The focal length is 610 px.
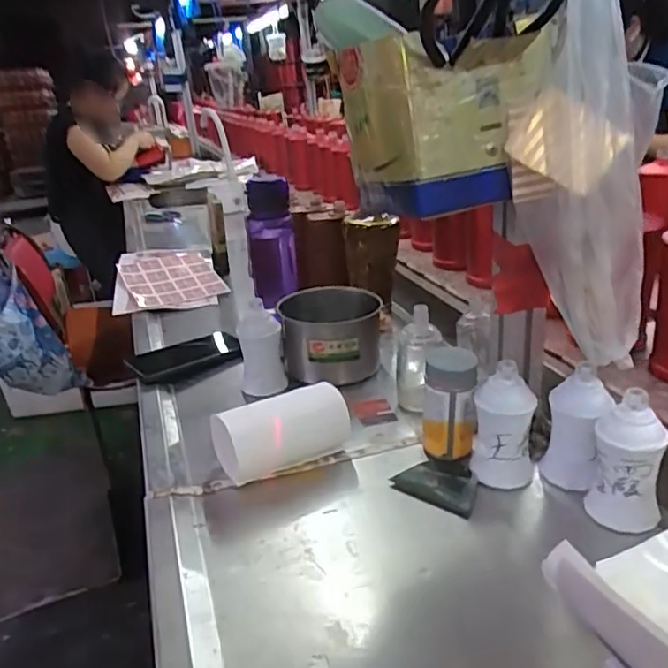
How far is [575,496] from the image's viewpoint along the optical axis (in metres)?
0.575

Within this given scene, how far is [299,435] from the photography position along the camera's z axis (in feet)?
2.060

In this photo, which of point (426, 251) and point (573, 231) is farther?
point (426, 251)

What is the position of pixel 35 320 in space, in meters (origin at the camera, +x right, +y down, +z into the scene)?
(-0.646, -0.030, 1.325)

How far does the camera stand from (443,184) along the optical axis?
492 millimetres

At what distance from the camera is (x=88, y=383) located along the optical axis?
1.406 m

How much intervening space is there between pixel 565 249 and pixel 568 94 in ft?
0.392

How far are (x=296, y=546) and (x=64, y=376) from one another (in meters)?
1.013

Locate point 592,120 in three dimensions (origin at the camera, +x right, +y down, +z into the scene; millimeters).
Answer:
(196, -162, 464)

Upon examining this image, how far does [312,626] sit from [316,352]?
0.380m

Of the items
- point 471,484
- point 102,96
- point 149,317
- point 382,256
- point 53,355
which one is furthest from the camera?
point 102,96

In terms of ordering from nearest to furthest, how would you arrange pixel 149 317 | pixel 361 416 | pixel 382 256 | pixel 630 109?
pixel 630 109 < pixel 361 416 < pixel 382 256 < pixel 149 317

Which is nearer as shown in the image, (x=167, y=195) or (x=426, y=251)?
(x=426, y=251)

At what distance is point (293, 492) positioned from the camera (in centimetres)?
61.0

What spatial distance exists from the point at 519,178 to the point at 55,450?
178.3 cm

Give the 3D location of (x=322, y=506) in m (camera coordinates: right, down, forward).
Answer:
(-0.011, 0.166, 0.587)

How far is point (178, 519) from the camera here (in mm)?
574

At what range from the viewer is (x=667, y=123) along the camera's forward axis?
1.787 metres

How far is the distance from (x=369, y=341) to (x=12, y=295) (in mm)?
876

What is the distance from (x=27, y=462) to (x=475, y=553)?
170.2 centimetres

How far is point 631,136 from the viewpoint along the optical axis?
0.472 meters

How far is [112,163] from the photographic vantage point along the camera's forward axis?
7.672 feet

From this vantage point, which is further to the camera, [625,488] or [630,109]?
[625,488]
